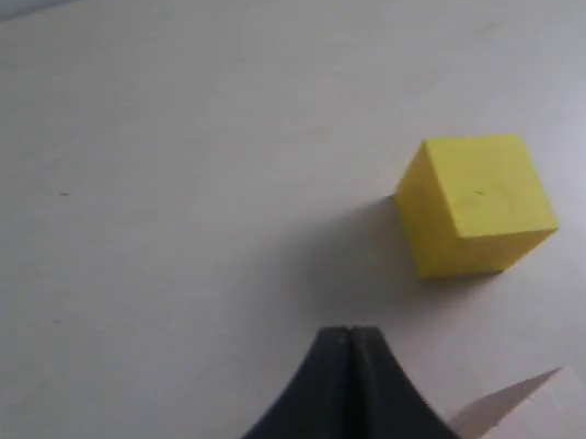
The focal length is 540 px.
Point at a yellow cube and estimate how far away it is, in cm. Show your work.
Location: (475, 209)
Endpoints: (403, 225), (539, 180)
Size in pixels = sqrt((539 - 403)**2 + (225 - 180)**2) = 143 px
Physical size ~ 8.0 cm
Depth = focal length * physical size / size in pixels = 540 * 8.0 / 143 = 30.2 cm
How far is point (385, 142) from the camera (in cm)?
35.9
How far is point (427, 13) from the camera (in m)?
0.428
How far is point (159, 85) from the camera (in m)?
0.337
